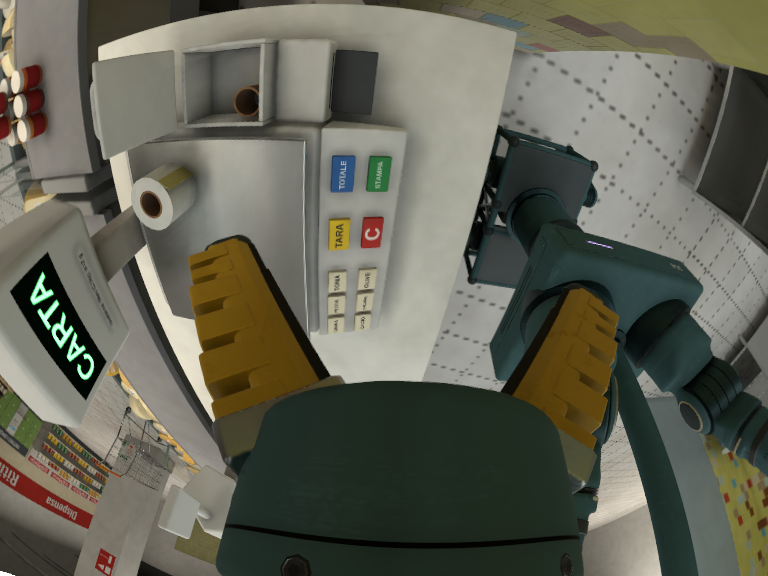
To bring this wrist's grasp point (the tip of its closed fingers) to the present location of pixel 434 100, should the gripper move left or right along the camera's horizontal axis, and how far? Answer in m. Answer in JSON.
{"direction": "right", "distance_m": 0.059}

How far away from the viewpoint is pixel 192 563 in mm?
9052

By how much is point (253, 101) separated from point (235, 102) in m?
0.052

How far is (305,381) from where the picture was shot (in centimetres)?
6.3

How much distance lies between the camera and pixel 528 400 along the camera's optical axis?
0.065m

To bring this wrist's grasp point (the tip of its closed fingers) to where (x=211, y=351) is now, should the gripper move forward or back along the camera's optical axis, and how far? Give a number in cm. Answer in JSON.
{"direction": "back", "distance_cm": 5.4}

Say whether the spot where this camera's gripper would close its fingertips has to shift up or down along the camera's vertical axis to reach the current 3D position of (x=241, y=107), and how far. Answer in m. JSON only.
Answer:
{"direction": "up", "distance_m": 0.232}

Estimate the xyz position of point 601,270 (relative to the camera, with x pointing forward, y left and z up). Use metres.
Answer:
(0.408, -0.324, 0.026)

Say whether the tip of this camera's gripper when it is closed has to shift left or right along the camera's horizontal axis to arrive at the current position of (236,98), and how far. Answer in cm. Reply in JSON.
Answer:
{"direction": "left", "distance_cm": 19.2}

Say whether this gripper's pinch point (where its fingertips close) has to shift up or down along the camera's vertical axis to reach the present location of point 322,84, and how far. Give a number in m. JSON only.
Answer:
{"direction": "up", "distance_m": 0.245}

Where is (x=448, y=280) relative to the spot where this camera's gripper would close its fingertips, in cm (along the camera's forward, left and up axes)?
(45.2, -10.6, 1.5)

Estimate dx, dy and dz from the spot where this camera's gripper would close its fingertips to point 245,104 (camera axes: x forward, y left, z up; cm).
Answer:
(23.4, 19.1, 24.2)

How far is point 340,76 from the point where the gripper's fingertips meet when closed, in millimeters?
356

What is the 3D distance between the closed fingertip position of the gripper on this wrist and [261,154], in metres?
0.323

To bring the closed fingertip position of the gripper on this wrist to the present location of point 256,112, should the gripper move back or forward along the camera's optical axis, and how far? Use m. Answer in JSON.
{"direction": "forward", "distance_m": 0.218}

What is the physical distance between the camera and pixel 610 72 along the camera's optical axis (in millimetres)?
914

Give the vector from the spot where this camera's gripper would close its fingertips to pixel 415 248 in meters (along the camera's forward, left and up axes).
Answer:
(0.417, -0.043, 0.067)

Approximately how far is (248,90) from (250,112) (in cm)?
3.1

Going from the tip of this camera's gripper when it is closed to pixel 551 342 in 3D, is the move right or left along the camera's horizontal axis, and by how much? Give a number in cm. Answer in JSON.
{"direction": "right", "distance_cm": 3.7}

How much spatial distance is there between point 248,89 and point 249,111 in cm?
3.0
